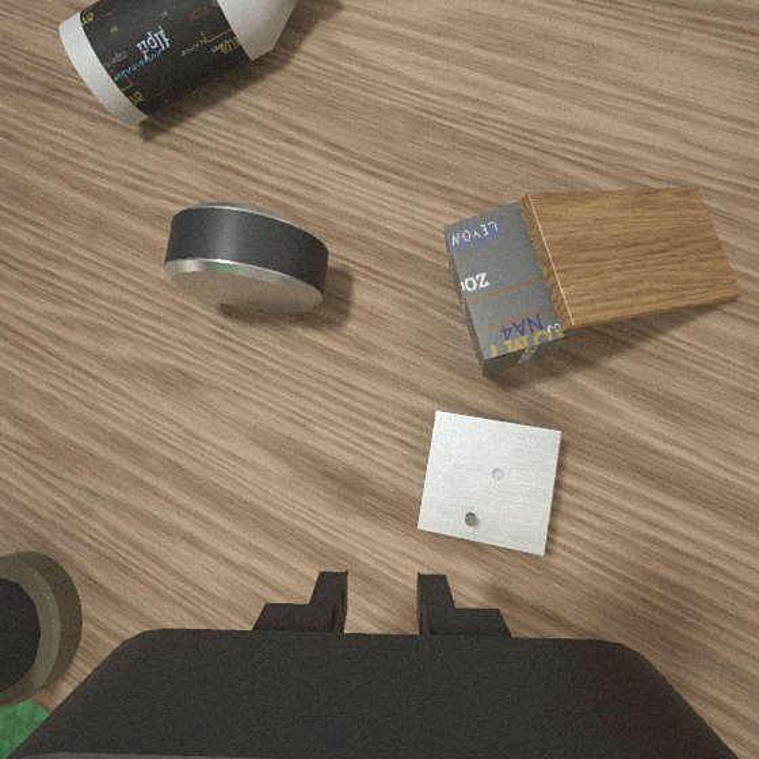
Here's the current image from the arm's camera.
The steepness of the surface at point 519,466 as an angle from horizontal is 0°.
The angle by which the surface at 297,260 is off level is 60°.
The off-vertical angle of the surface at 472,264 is 90°.
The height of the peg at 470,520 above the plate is 1 cm.
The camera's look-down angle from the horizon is 77°.
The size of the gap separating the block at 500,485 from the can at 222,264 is 9 cm.
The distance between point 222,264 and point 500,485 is 17 cm.
